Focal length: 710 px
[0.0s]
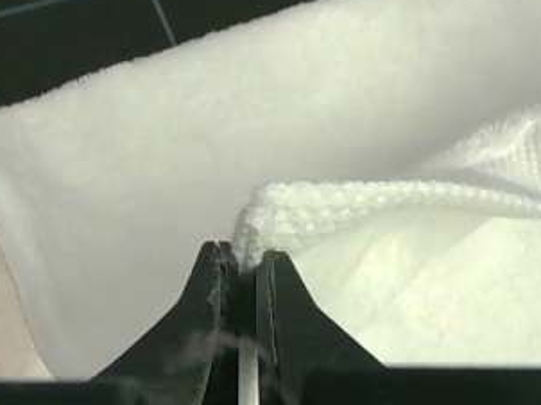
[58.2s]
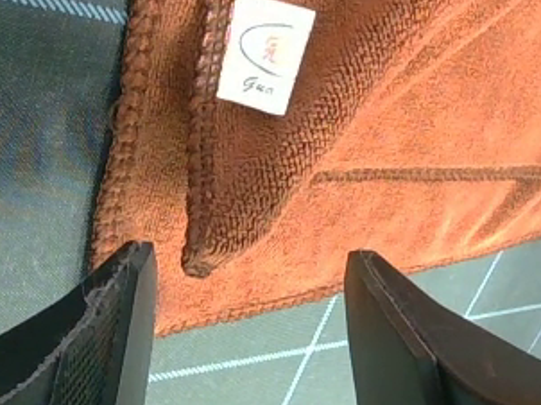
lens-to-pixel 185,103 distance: 16.8 centimeters
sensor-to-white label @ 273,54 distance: 15.5 centimeters
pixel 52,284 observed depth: 17.7 centimeters
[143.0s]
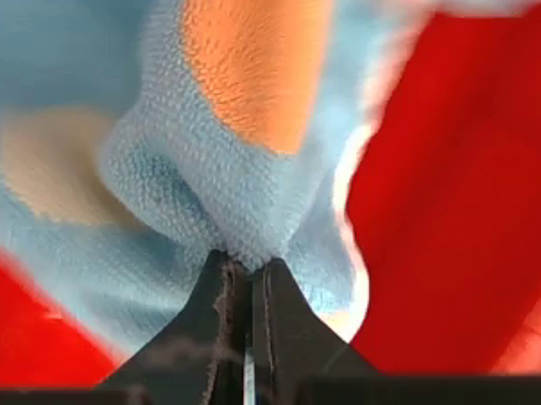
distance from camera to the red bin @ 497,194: 20.4 centimeters
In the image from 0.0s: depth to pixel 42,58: 37.1 centimeters
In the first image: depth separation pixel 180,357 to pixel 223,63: 29.2 centimeters
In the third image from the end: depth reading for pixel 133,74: 36.6 centimeters
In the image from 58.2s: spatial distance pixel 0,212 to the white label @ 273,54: 7.0 centimeters
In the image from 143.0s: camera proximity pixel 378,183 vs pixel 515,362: pixel 515,362
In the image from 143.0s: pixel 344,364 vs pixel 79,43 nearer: pixel 344,364
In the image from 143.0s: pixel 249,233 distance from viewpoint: 13.4 centimeters
